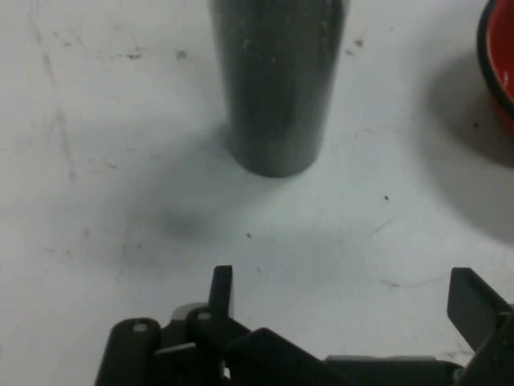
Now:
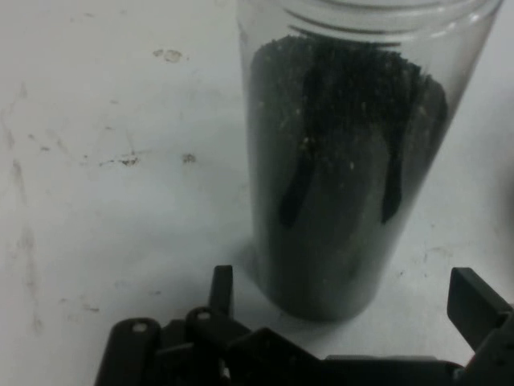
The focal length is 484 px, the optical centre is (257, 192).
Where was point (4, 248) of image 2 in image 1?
[43, 121]
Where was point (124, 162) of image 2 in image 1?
[131, 57]
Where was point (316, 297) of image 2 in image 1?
[267, 158]
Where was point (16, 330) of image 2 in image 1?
[58, 179]
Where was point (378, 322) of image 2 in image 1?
[315, 180]
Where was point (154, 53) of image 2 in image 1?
out of view
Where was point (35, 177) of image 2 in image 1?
[61, 67]
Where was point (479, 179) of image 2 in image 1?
[409, 77]
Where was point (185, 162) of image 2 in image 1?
[178, 58]
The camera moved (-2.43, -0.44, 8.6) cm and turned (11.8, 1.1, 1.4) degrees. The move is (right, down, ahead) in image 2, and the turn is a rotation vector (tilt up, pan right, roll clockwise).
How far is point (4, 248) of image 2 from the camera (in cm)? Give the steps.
Match in image 1: (43, 121)
Lens distortion: small
With the camera's turn undone = (43, 121) rotated by (-11.8, -1.1, -1.4) degrees = (33, 226)
Parallax in x = 33 − 4 = 29 px
Pixels from centre = 33 − 257 = -224 px
Depth = (focal length × move right − pixels from centre × move ahead) ÷ parallax = (484 × (-2.43) − (-224) × 8.6) ÷ 29 = (-1176.12 − (-1926.4)) ÷ 29 = 750.28 ÷ 29 = 25.9 cm
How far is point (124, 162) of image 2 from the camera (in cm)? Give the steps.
Match in image 1: (131, 57)
Lens distortion: small
With the camera's turn undone = (131, 57) rotated by (-11.8, -1.1, -1.4) degrees = (124, 163)
Parallax in y = 163 − 162 = 1 px, too small to triangulate
Depth by eye ≈ 29.0 cm
